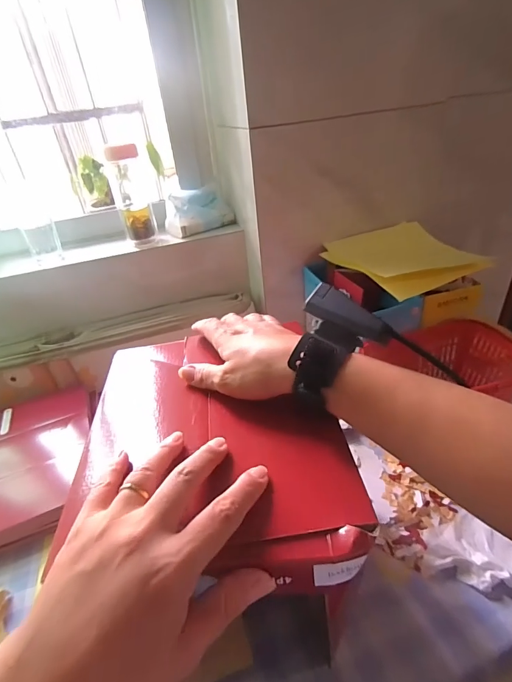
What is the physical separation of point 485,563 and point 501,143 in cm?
110.0

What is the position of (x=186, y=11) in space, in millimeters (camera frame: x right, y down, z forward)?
(-126, -597, 646)

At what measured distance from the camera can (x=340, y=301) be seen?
0.982 feet

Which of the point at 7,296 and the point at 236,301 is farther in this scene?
the point at 7,296

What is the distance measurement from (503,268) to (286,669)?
1.20 meters

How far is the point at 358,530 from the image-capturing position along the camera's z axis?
0.21m

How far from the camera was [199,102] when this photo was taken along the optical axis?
2.398ft

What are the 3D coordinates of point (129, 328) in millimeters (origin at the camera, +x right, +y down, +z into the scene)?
(-251, -25, 716)

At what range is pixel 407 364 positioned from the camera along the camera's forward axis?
637mm

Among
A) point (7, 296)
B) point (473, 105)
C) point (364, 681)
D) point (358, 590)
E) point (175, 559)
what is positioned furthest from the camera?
point (473, 105)

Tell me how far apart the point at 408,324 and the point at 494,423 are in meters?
0.41

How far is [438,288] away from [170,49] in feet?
2.17

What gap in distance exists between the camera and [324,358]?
0.26 metres

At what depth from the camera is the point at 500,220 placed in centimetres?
108.9

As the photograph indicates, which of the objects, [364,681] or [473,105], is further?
[473,105]

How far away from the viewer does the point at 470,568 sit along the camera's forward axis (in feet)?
1.29

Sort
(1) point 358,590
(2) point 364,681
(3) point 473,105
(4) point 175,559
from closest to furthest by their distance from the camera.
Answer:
(4) point 175,559, (2) point 364,681, (1) point 358,590, (3) point 473,105

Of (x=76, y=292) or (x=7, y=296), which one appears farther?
(x=76, y=292)

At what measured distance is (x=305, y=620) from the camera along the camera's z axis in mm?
370

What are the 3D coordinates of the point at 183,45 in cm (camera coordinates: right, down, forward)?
(-13.7, -55.9, 67.6)

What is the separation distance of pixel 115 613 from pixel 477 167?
1342 mm

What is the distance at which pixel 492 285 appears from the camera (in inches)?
45.82

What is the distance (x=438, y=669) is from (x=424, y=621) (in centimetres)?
3.7
